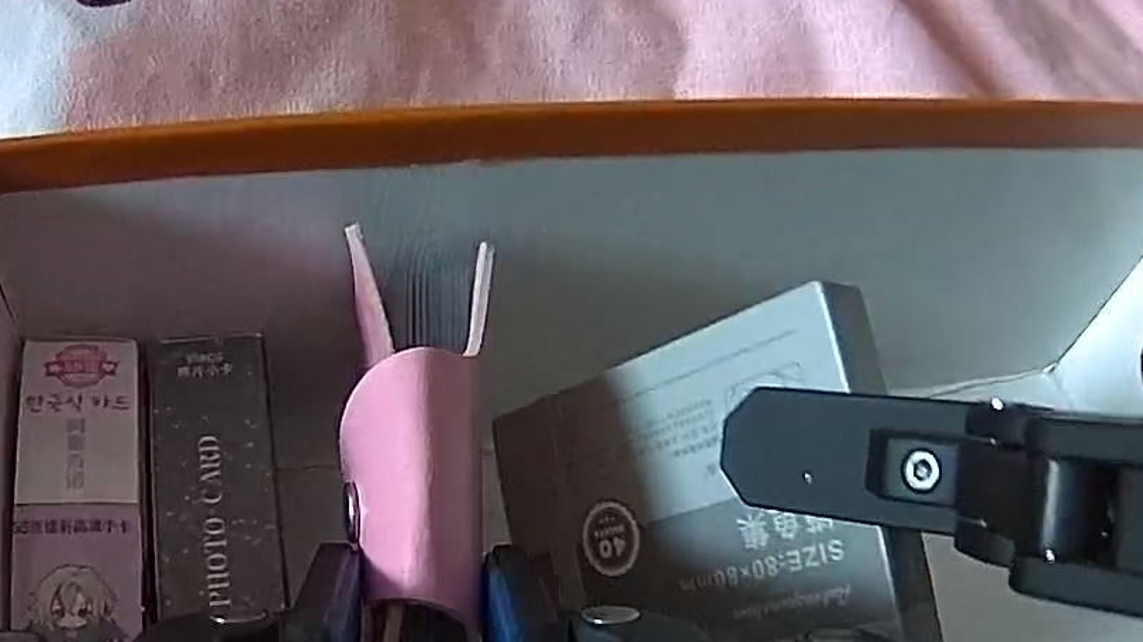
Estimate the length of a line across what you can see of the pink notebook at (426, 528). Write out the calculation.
Real size ≈ 1.9 cm
Opposite edges: (353, 530), (482, 527)
Size in the image = √((482 - 353)² + (530 - 527)²) = 129 px
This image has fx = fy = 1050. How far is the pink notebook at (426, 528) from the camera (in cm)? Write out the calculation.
Distance = focal length · real size / size in the image = 1050 · 1.9 / 129 = 15.5 cm
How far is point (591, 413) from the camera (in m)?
0.192
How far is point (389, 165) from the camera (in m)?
0.186
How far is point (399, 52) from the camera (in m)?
0.278
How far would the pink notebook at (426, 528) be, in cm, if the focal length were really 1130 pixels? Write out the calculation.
Distance = focal length · real size / size in the image = 1130 · 1.9 / 129 = 16.6 cm
